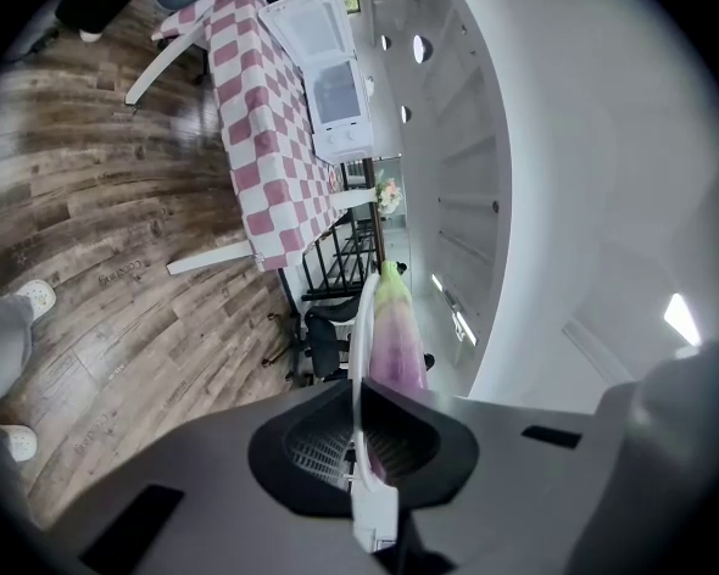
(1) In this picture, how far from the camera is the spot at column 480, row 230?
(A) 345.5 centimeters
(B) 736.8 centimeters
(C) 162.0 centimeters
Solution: A
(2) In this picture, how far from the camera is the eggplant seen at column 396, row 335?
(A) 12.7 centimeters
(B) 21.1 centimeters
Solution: A
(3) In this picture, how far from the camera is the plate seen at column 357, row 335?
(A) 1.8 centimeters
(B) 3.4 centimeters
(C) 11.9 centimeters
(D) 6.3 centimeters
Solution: C
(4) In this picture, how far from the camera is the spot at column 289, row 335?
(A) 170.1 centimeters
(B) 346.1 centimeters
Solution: A
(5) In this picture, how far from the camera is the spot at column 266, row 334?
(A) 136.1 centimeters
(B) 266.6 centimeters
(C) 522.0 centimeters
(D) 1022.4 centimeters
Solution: A
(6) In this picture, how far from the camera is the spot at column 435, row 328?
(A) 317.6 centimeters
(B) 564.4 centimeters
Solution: B
